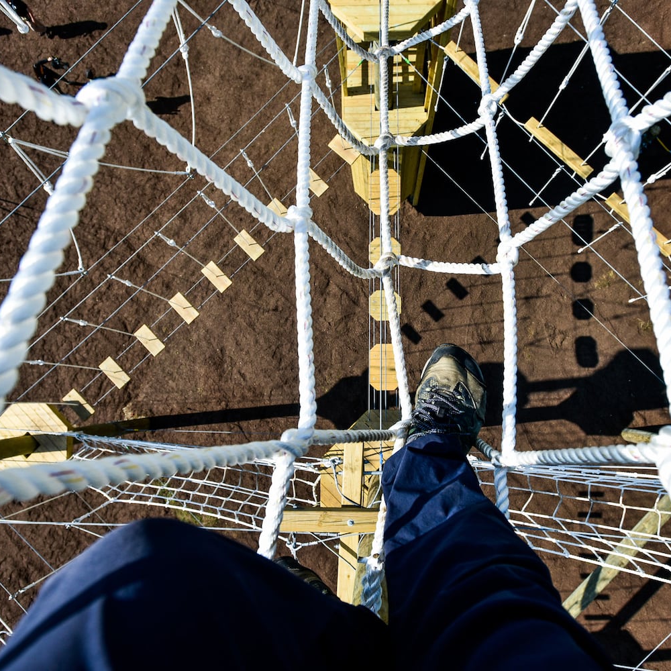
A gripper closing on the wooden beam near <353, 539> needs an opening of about 0.10 m.
